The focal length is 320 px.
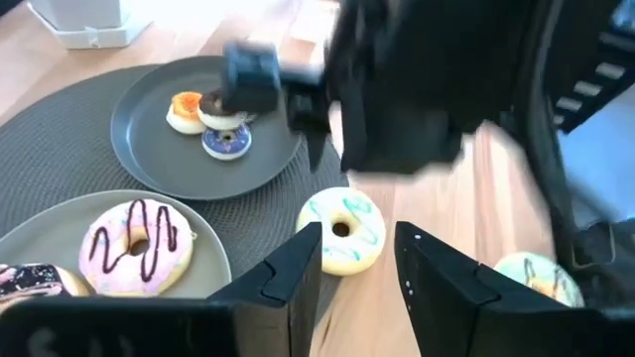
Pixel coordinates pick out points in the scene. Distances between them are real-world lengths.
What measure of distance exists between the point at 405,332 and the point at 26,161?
0.392 m

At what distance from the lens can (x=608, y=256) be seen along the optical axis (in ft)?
1.000

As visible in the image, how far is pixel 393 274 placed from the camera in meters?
0.311

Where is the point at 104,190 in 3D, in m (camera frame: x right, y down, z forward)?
(-0.206, 0.008, 0.304)

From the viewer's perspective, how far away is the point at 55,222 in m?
0.275

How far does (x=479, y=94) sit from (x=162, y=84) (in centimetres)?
36.1

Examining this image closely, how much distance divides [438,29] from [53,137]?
15.03 inches

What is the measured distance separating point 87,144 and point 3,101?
10.7 cm

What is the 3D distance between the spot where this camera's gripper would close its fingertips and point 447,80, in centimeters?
6.4

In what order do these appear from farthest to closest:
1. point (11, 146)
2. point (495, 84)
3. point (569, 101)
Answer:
point (569, 101) → point (11, 146) → point (495, 84)

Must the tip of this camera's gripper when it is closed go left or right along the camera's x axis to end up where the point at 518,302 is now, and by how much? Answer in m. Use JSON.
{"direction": "right", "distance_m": 0.026}

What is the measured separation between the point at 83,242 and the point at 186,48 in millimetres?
279

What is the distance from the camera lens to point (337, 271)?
11.16 inches

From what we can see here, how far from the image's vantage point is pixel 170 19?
44.2cm

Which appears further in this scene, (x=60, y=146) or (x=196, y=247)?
(x=60, y=146)

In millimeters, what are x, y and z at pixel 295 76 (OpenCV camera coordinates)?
(-16, -67, 204)

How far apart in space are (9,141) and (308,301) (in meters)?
0.388

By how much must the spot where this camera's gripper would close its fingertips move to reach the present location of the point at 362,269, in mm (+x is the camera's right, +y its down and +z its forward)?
(28, 59, 179)

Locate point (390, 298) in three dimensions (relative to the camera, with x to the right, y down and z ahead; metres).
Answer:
(0.065, 0.109, 0.299)

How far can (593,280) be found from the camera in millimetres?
313

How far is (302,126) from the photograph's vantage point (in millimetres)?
215

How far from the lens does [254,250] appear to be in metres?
0.300

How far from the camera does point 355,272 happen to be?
0.286 metres

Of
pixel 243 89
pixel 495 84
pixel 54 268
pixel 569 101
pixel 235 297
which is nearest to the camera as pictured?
pixel 235 297

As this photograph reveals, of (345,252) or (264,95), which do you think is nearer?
(264,95)

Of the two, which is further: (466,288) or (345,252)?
(345,252)

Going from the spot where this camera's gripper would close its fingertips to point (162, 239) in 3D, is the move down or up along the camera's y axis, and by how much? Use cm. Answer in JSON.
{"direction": "down", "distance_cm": 2.8}
